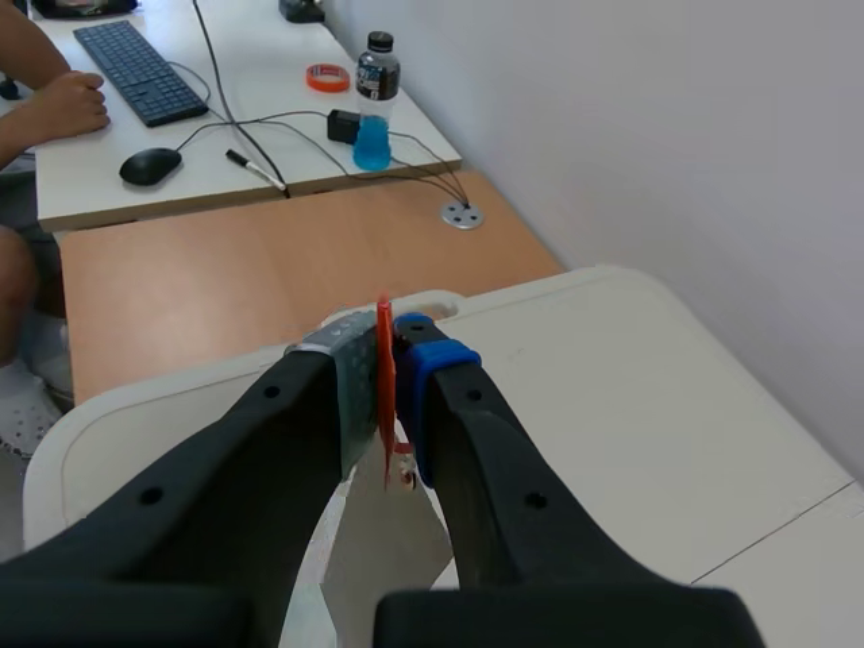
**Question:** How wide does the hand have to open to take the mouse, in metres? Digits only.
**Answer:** 0.05

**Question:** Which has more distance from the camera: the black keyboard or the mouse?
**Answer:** black keyboard

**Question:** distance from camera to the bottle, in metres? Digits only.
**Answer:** 0.81

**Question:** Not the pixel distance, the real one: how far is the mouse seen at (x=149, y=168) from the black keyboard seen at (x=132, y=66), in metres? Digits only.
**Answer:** 0.36

